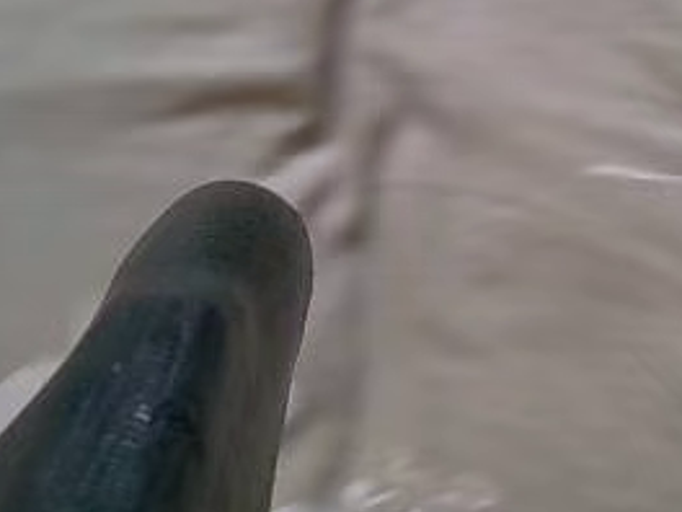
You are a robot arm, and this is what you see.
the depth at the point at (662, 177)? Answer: about 29.9 centimetres
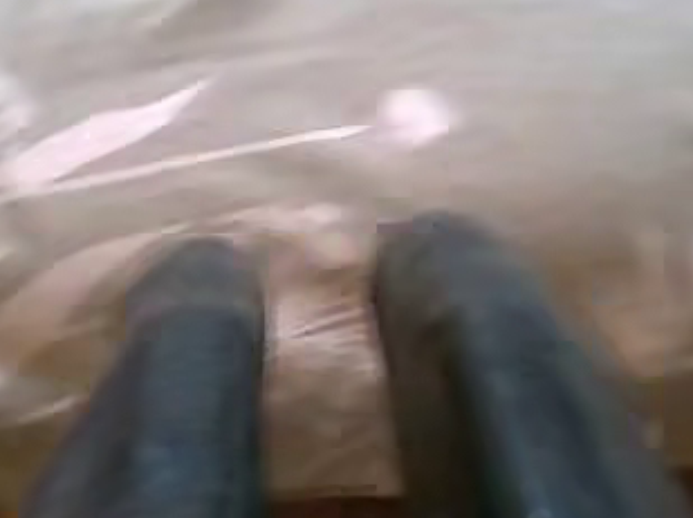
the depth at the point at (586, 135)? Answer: about 29.7 centimetres
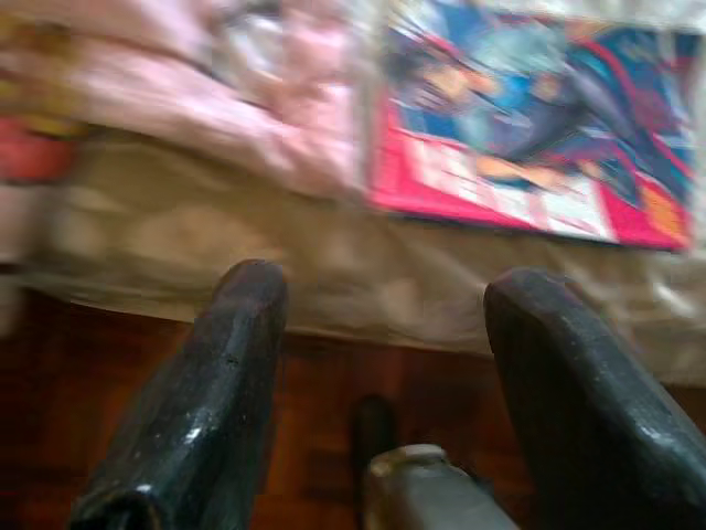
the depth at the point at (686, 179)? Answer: about 30.3 centimetres
